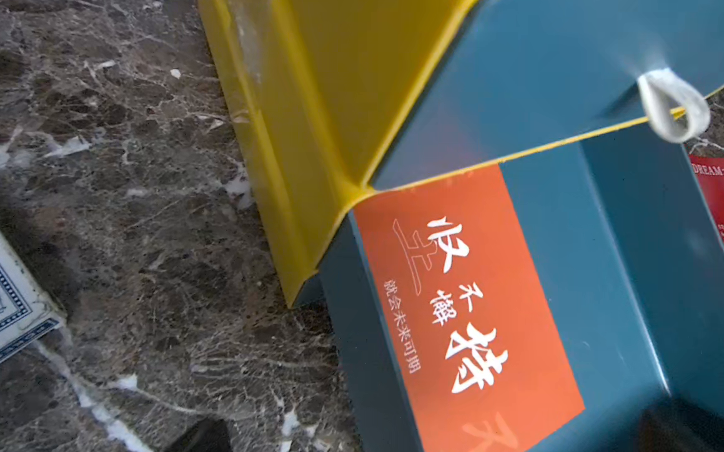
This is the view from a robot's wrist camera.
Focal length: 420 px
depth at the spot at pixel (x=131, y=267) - 9.6 in.
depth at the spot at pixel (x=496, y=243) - 8.0 in.
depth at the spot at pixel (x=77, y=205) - 9.8 in.
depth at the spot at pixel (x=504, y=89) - 3.5 in.
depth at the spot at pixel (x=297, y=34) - 5.2 in.
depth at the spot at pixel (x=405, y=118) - 3.5 in.
